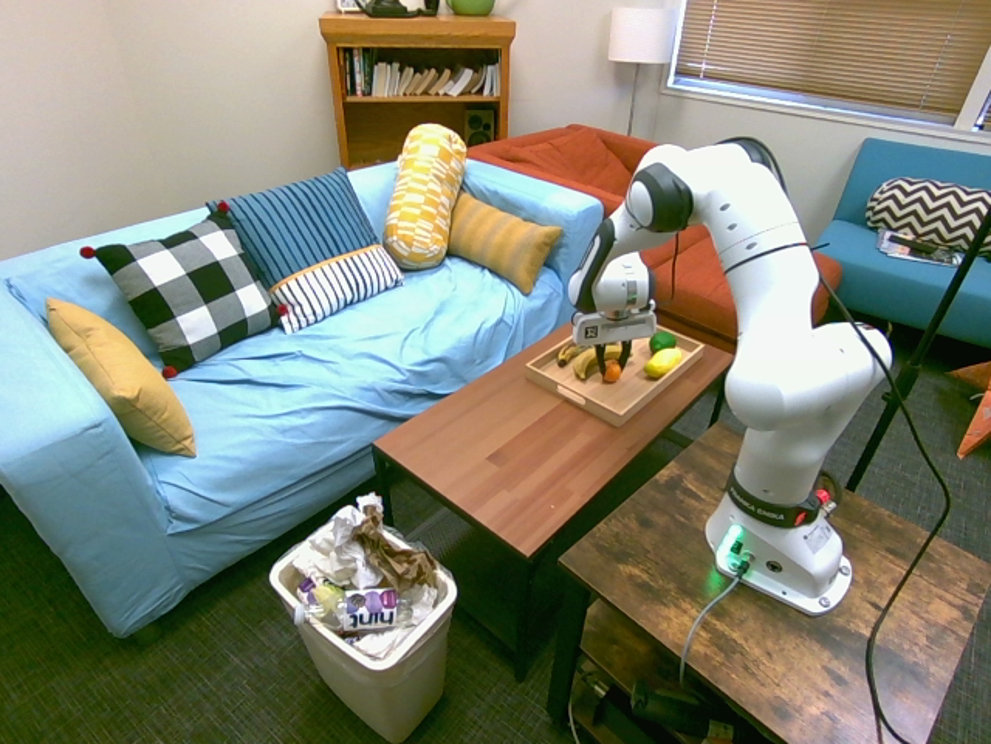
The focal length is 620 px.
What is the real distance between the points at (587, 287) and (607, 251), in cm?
11.1
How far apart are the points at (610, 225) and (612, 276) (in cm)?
15.8
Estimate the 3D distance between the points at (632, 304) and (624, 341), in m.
0.203
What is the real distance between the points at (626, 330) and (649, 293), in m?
0.188
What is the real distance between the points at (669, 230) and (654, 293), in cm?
22.5
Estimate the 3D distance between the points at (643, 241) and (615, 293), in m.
0.176
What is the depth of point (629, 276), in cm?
127.5
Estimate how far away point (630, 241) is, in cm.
111.9
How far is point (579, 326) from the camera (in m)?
1.431
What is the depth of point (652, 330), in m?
1.469
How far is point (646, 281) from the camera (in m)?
1.275
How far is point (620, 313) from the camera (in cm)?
140.1
